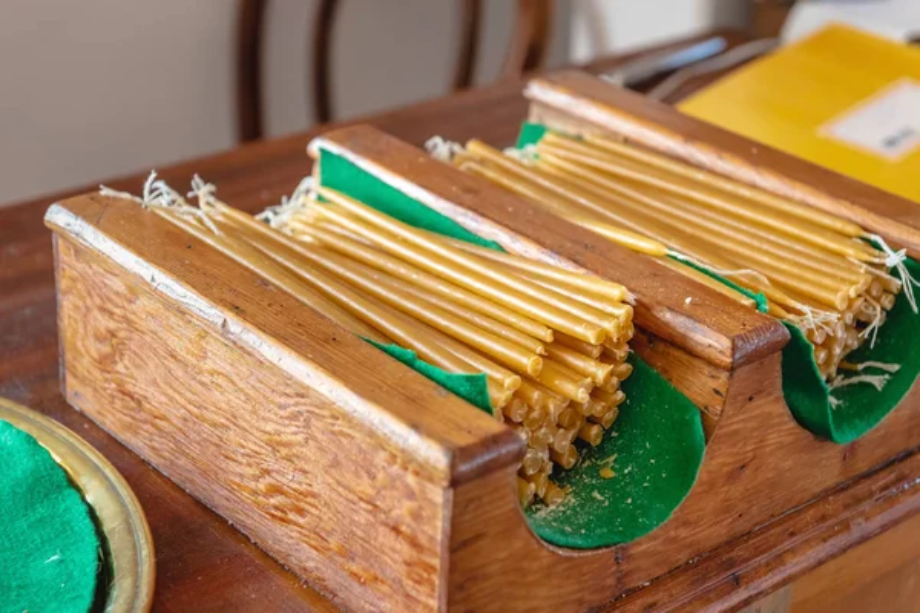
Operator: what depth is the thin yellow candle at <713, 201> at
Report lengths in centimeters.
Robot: Close to 80 cm.
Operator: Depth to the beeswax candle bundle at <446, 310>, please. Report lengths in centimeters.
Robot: That's 71 cm.
